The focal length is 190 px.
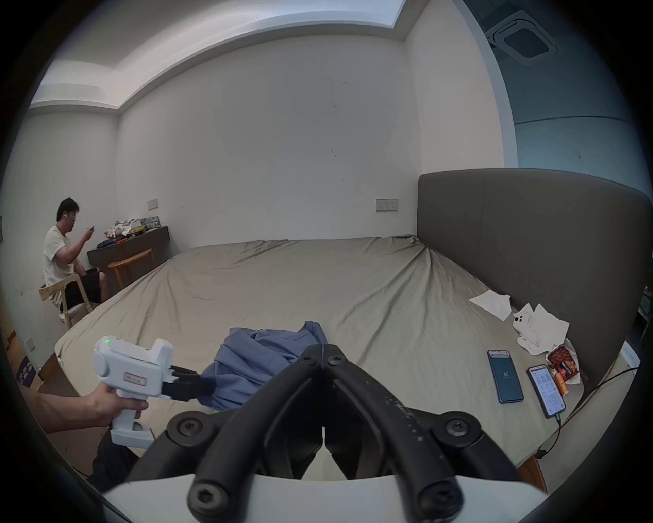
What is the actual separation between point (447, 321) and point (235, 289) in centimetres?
81.1

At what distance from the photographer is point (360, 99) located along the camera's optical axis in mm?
1104

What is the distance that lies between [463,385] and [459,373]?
0.036 m

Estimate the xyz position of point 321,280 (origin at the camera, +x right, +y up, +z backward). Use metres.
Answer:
(-0.021, -0.077, -0.826)

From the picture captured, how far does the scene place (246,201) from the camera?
138.5 centimetres

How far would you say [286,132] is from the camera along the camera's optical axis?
47.52 inches

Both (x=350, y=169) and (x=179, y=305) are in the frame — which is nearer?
(x=179, y=305)

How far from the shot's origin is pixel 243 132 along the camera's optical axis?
1.192m

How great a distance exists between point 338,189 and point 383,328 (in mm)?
1115

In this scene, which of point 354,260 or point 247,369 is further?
point 354,260

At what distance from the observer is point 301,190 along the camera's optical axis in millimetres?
1362

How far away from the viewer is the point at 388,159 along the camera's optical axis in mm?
1268

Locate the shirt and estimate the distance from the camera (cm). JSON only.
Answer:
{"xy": [253, 365], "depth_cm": 34.2}

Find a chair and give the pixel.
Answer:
[64, 303]

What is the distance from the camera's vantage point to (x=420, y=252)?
1087mm

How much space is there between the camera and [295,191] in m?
1.365

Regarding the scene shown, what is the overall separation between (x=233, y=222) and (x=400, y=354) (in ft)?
4.930

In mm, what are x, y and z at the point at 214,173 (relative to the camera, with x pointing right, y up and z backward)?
(-918, 720, -1300)

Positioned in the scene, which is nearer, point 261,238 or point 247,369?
point 247,369
